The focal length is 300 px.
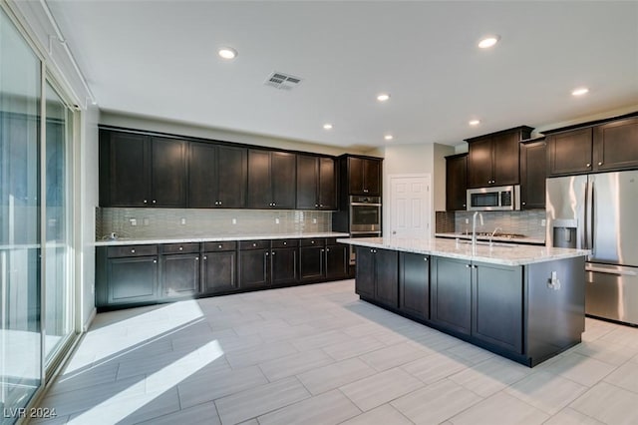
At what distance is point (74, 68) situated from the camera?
2.87 metres

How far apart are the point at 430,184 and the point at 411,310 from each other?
127 inches

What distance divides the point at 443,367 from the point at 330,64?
2931 mm

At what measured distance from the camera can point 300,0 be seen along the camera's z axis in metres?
2.04

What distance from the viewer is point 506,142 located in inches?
200

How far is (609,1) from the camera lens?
2.06 meters

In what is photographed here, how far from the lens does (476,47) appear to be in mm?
2590

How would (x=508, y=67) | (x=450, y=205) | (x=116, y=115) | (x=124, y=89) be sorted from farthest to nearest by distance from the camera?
1. (x=450, y=205)
2. (x=116, y=115)
3. (x=124, y=89)
4. (x=508, y=67)

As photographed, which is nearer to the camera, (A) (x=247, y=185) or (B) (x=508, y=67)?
(B) (x=508, y=67)

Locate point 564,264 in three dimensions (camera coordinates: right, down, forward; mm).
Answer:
(2315, 493, 2793)

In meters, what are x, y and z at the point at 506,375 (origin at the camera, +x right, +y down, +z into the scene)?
(1.49, 1.29, 2.35)

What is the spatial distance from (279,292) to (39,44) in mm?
4042

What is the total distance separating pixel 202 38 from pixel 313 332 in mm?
3015

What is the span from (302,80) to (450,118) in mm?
2505

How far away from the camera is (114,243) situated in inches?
156

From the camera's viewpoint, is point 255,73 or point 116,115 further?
point 116,115

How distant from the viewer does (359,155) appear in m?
6.21

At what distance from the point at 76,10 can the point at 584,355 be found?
5068 mm

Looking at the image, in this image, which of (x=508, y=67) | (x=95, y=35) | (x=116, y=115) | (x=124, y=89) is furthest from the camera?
(x=116, y=115)

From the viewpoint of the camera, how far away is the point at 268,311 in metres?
3.96

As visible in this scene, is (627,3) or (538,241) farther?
(538,241)

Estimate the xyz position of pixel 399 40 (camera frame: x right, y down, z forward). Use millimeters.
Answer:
(675, -1447, 2494)

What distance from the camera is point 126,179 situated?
14.2 ft
